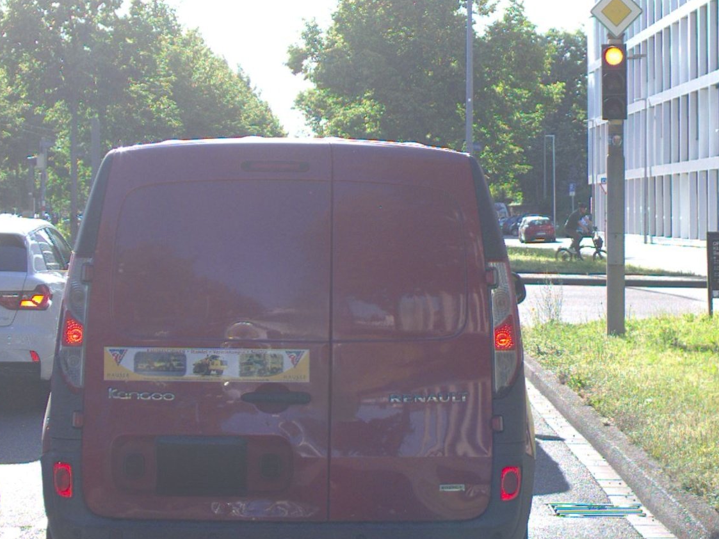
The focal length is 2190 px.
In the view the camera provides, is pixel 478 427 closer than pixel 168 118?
Yes

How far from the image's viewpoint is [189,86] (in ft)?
261

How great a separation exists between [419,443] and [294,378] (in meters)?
0.48

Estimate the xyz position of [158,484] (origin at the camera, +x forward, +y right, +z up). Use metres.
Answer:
(7.50, -0.69, -0.73)

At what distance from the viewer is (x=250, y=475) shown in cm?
752

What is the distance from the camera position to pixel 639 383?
1710cm

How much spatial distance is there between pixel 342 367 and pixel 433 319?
1.15ft

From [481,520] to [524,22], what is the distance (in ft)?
205

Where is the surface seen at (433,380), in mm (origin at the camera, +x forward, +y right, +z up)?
(7499, 255, -378)

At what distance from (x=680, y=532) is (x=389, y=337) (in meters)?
3.76

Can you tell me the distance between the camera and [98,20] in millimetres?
67711

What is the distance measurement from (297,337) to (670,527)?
413 centimetres

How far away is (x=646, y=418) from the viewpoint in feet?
48.2

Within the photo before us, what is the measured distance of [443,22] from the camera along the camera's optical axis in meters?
66.6

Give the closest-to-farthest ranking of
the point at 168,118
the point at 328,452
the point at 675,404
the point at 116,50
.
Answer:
the point at 328,452 < the point at 675,404 < the point at 116,50 < the point at 168,118

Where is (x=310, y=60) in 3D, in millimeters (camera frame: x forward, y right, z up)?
(69656, -1547, 6600)

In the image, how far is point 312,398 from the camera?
7484 millimetres

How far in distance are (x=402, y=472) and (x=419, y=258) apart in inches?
28.6

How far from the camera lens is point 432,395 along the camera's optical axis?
752 centimetres

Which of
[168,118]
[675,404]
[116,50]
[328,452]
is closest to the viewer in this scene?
[328,452]

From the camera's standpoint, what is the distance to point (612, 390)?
54.5 ft

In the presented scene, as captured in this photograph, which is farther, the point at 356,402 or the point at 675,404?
the point at 675,404
